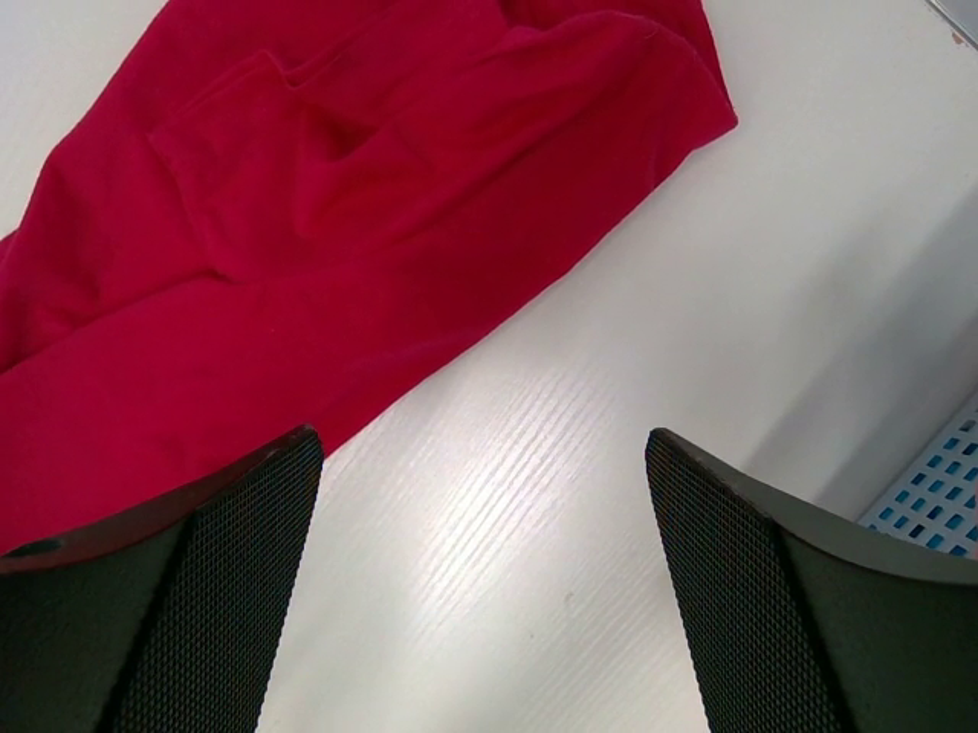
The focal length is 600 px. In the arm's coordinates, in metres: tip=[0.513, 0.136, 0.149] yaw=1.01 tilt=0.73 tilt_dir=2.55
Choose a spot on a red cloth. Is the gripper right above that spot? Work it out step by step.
Red cloth: at (307, 197)
Going straight down, the gripper lands at: (477, 365)
Error right in the picture: about -0.072 m
Error up in the picture: about 0.072 m
Picture right, in the arm's axes = (cos(yaw), sin(yaw)) = (cos(1.01), sin(1.01)) = (0.532, 0.847)
Picture up, in the arm's axes = (-sin(yaw), cos(yaw)) = (-0.847, 0.532)
Move = error right * picture right + error up * picture up = -0.072 * (0.532, 0.847) + 0.072 * (-0.847, 0.532) = (-0.099, -0.023) m
New position = tip + move = (0.513, 0.136) + (-0.099, -0.023) = (0.414, 0.113) m
Length of the move = sqrt((-0.099)^2 + (-0.023)^2) = 0.102 m
Lined up (within 0.02 m)? 0.102 >= 0.02, so no
